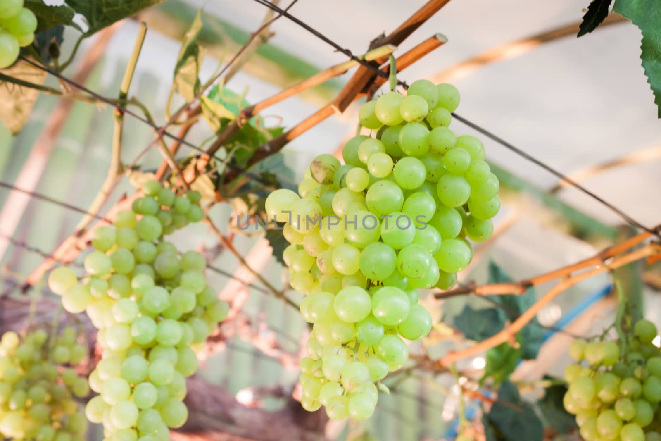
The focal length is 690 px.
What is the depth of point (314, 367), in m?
0.388
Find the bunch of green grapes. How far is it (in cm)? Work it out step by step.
Pixel: (382, 241)
Edges: (316, 408), (438, 85)
Span in the image = √((438 − 316)² + (408 − 85)²) = 345 px
Actual span ≈ 19.3 cm
Distance from the camera = focal length × actual span ÷ span in the image = 690 × 19.3 ÷ 345 = 38.6 cm
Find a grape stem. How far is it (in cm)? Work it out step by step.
Pixel: (621, 316)
Edges: (616, 277), (623, 358)
Span in the image = √((623 − 616)² + (358 − 277)²) = 81 px
Actual span ≈ 6.8 cm
Distance from the camera = focal length × actual span ÷ span in the image = 690 × 6.8 ÷ 81 = 57.9 cm
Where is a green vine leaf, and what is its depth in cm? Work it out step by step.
Pixel: (189, 62)
Edges: (186, 100), (198, 10)
Span in the image = √((198 − 186)² + (100 − 10)²) = 91 px
Actual span ≈ 7.2 cm
Distance from the camera = focal length × actual span ÷ span in the image = 690 × 7.2 ÷ 91 = 54.6 cm
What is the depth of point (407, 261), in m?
0.367
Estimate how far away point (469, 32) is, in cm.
74.3
